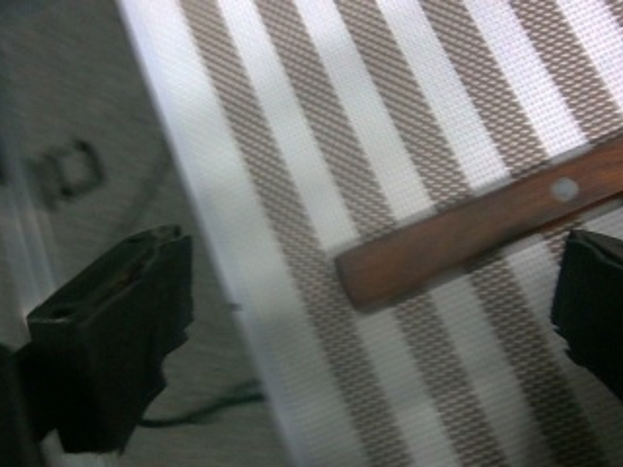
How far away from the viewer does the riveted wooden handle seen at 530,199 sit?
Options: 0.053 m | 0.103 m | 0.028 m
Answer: 0.103 m
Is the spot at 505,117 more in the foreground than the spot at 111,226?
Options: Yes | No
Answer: Yes
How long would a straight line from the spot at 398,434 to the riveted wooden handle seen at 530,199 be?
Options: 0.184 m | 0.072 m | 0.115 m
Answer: 0.072 m
